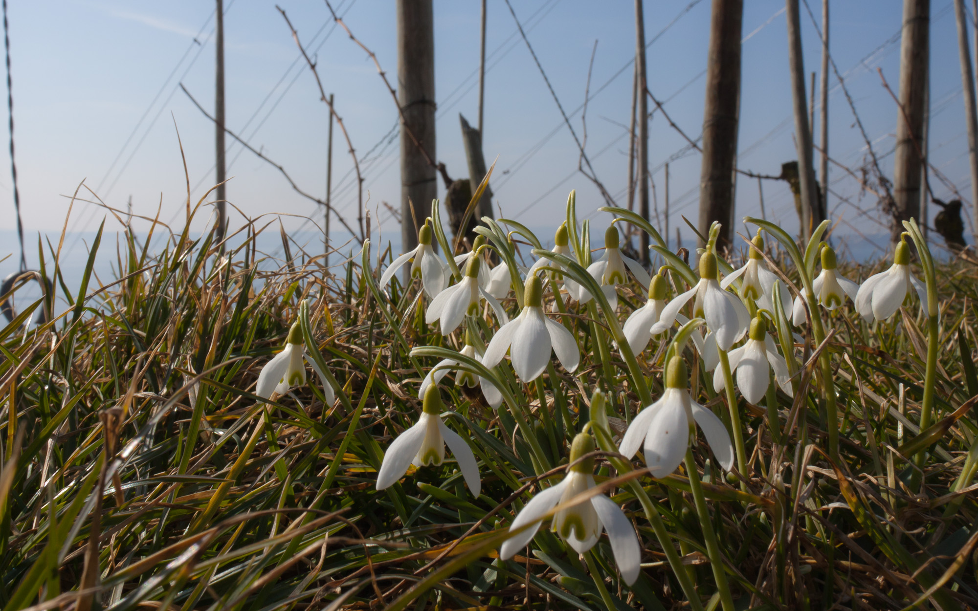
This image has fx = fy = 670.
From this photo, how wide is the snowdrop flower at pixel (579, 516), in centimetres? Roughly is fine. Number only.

3

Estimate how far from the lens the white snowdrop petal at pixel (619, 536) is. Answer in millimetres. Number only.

136

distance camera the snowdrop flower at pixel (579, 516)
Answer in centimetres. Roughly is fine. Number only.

14

